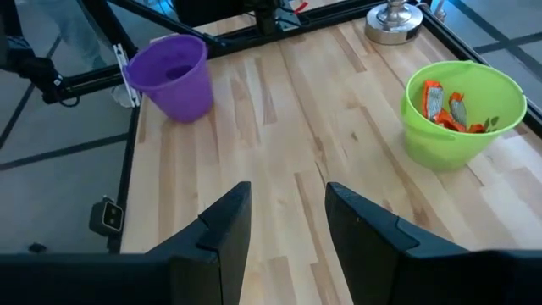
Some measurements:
In terms of distance from the camera, by what margin does point (42, 217) exceed point (180, 222)? A rough figure will do. Reply in plain English.

The additional distance from the camera to point (42, 217), beyond point (180, 222), is 118cm.

Please estimate how far point (374, 267) lies from point (180, 222). A rough figure will do. Reply in plain English.

In the real scene, point (374, 267) and point (180, 222) are separated by 45cm, point to point.

Estimate the distance from the camera to point (41, 82). A rough figure will do. Reply in plain English.

The camera sees point (41, 82) at a depth of 73cm.

How far is point (42, 217) away from point (516, 74)? A rough figure will do. Reply in plain English.

A string stretched from point (42, 217) to point (516, 74) would measure 292cm.

What's the distance from my viewpoint to point (374, 267)? A rough figure will do. Reply in plain English.

The z-distance from the camera to point (374, 267) is 7cm.

Would you say point (65, 164) sits under 500cm away from the camera? Reply YES or NO.

YES

